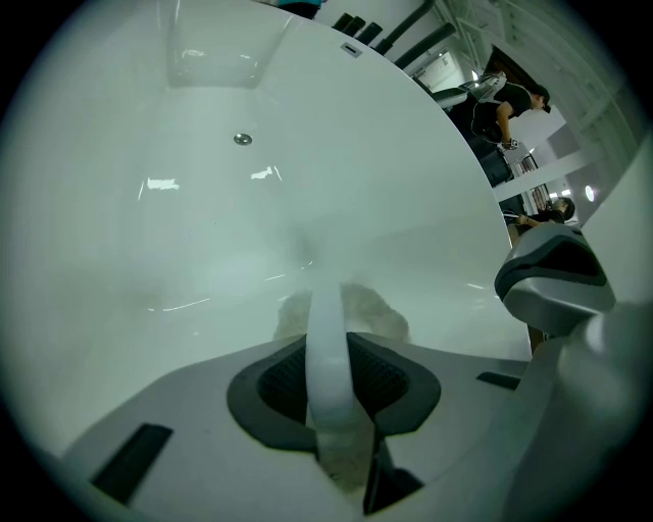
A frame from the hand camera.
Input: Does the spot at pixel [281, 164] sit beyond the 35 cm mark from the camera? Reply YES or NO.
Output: YES.
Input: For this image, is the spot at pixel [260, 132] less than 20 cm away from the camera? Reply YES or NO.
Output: NO.
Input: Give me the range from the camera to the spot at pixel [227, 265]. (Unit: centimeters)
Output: 33.4 cm.
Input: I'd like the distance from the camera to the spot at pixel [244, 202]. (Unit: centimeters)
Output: 38.9 cm.
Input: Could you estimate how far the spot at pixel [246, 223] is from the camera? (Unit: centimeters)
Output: 37.8 cm.
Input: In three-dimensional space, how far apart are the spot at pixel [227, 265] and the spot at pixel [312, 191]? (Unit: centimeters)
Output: 31.1 cm.
